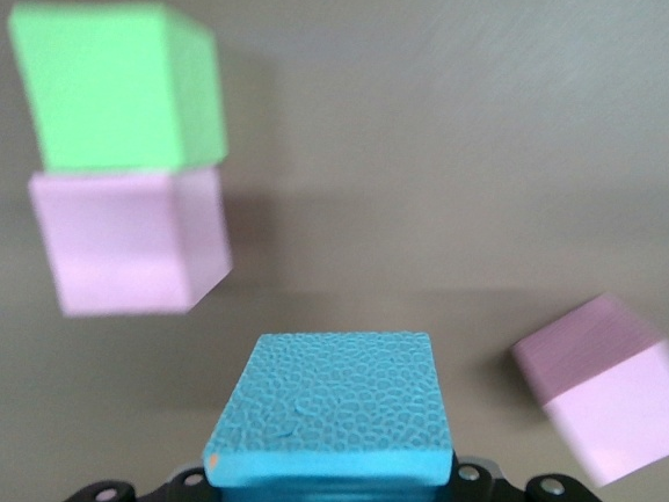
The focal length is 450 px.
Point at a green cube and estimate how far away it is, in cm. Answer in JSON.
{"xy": [120, 75], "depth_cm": 16.4}
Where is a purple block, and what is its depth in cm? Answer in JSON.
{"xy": [137, 246], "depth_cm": 18.4}
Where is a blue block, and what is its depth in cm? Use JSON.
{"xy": [328, 409], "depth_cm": 11.5}
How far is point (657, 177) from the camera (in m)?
0.238
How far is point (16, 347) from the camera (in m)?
0.274
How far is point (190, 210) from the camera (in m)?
0.199
